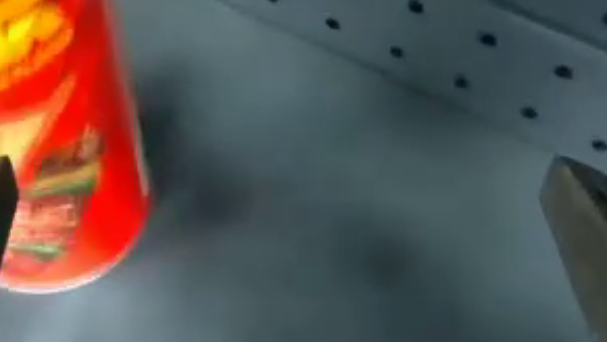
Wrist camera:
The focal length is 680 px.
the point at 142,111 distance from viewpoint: 23.4 cm
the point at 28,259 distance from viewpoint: 18.0 cm
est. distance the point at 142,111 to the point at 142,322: 7.4 cm
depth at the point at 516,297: 22.5 cm
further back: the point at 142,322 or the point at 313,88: The point at 313,88
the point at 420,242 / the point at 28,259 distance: 12.3 cm
